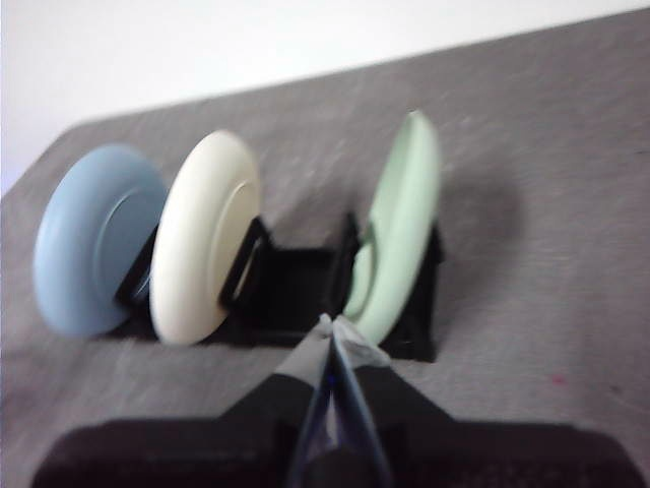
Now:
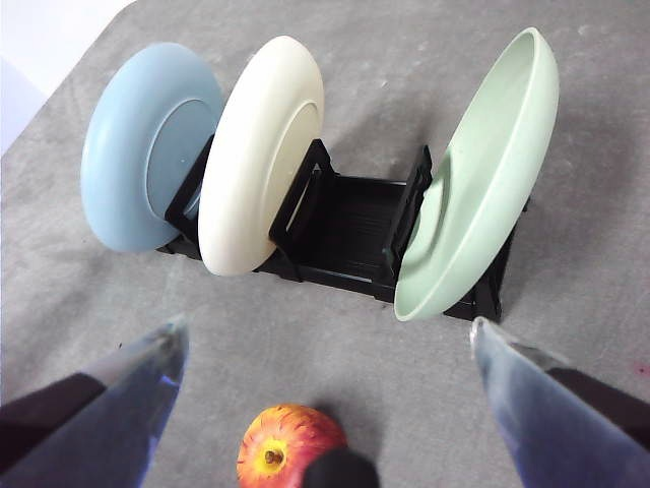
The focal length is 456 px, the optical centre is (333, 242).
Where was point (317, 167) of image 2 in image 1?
[259, 241]
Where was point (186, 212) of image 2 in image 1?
[136, 294]
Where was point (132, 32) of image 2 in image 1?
[75, 148]
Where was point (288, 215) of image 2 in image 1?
[235, 284]
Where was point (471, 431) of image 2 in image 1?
hidden
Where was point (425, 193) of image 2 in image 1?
[356, 255]
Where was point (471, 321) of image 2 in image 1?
[410, 360]
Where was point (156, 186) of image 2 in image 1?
[106, 271]
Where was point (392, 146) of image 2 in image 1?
[325, 222]
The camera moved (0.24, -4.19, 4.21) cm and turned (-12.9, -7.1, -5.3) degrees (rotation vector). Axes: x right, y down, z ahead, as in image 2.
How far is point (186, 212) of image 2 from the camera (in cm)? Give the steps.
In image 1: (136, 294)
Lens distortion: small
With the camera's turn undone = (136, 294) rotated by (12.9, 7.1, 5.3) degrees = (200, 176)
Shift in y = 176 - 212 = -36 px
Pixels from centre = 176 - 242 = -66 px
Depth = (focal length * move down - pixels from centre * move ahead) / shift = (456 * (-4.19) - (-66) * 4.21) / (-36) = (-1910.64 - (-277.86)) / (-36) = -1632.78 / (-36) = 45.4 cm
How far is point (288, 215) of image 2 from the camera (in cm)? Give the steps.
In image 1: (235, 284)
Lens distortion: small
With the camera's turn undone = (235, 284) rotated by (12.9, 7.1, 5.3) degrees = (294, 174)
Shift in y = 174 - 215 = -41 px
Pixels from centre = 174 - 242 = -68 px
Depth = (focal length * move down - pixels from centre * move ahead) / shift = (456 * (-4.19) - (-68) * 4.21) / (-41) = (-1910.64 - (-286.28)) / (-41) = -1624.36 / (-41) = 39.6 cm
